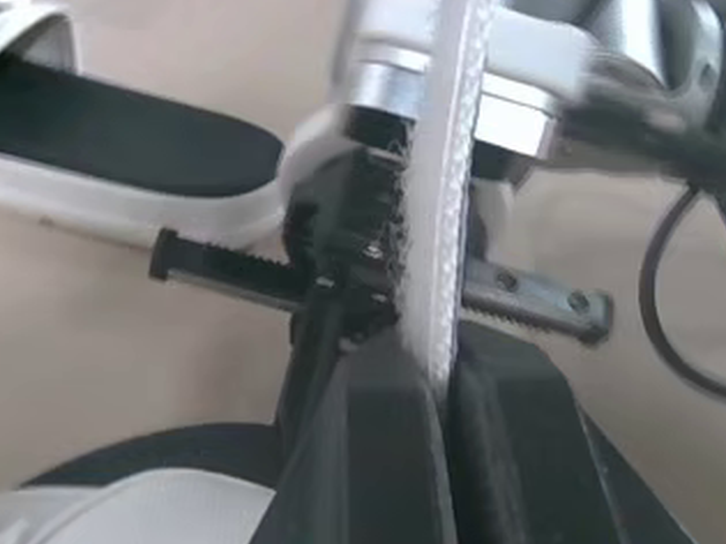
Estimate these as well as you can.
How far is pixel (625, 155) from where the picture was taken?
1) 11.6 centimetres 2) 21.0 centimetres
2
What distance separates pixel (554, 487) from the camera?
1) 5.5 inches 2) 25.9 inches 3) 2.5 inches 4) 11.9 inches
3
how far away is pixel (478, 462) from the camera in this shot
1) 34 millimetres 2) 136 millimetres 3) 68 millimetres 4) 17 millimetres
3
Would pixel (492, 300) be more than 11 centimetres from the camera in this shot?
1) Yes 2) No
1
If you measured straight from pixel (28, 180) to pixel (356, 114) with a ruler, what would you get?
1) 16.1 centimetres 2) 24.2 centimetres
1
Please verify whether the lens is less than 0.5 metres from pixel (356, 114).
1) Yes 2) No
1
